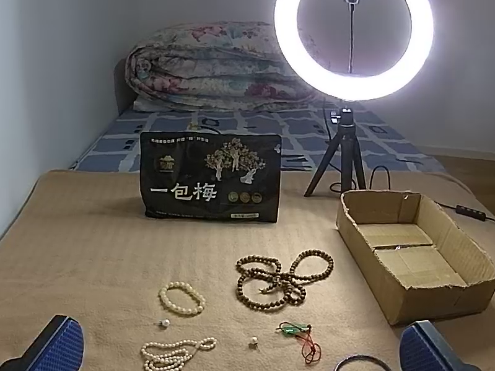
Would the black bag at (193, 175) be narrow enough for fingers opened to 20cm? yes
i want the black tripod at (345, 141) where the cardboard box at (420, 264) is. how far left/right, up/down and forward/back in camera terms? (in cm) right: 9.7 / down: 20.6 / back: 10.0
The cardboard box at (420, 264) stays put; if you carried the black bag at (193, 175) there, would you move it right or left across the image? right
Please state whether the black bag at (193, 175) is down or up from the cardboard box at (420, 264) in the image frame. up
